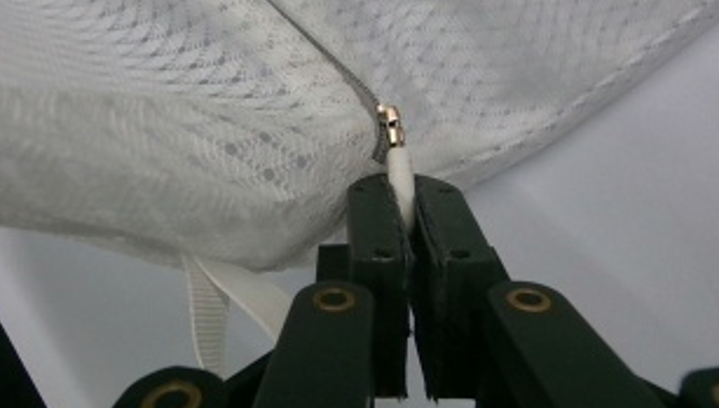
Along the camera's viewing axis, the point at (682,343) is 5.6 inches out.
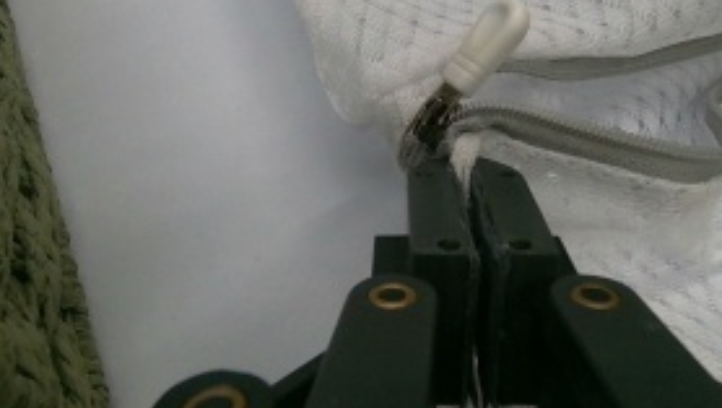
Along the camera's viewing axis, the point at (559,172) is 4.2 inches out.
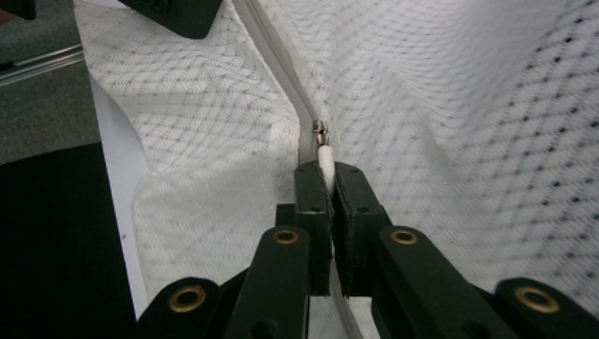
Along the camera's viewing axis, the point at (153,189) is 5.6 inches out.
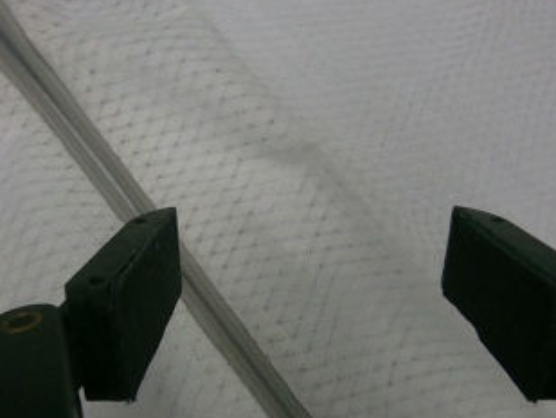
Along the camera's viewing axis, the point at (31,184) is 5.6 inches out.
